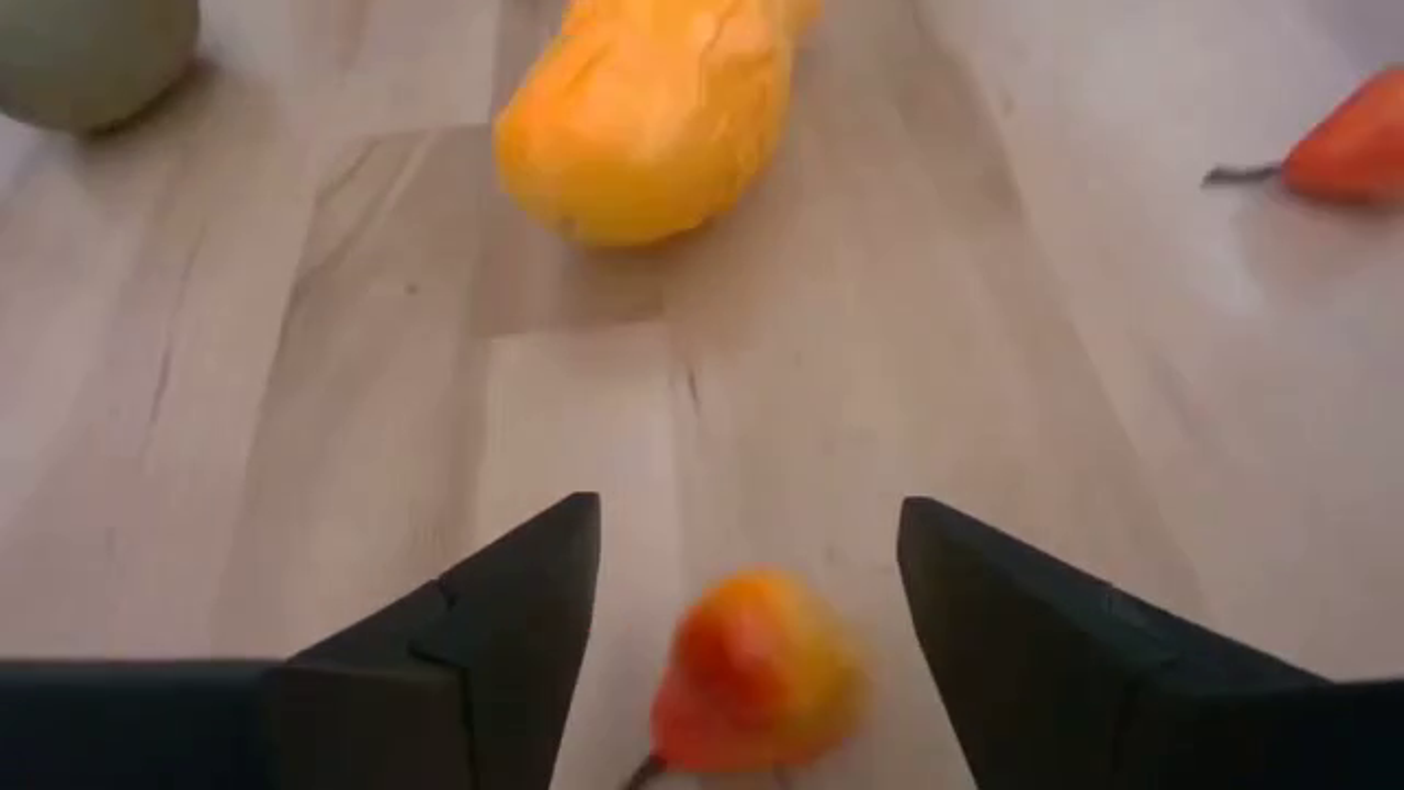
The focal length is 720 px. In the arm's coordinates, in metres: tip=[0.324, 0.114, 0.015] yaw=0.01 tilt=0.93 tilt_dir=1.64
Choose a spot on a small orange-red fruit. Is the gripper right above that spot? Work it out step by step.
Small orange-red fruit: at (755, 672)
Where the gripper would land: (764, 581)
Gap right in the image ≈ -0.002 m
Gap up in the image ≈ -0.022 m
Image right, in the arm's axes = (cos(yaw), sin(yaw)) = (cos(0.01), sin(0.01)) = (1.000, 0.010)
Image up, in the arm's axes = (-sin(yaw), cos(yaw)) = (-0.010, 1.000)
Move = gap right × image right + gap up × image up = -0.002 × (1.000, 0.010) + (-0.022) × (-0.010, 1.000) = (-0.002, -0.022) m
New position = tip + move = (0.324, 0.114) + (-0.002, -0.022) = (0.322, 0.092) m
Distance to move = √((-0.002)² + (-0.022)²) = 0.022 m
Lined up (within 0.02 m)? 0.022 ≥ 0.02, so no
